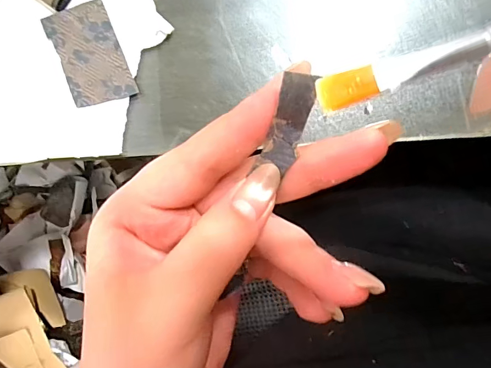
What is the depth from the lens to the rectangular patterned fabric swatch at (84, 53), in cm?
29.6
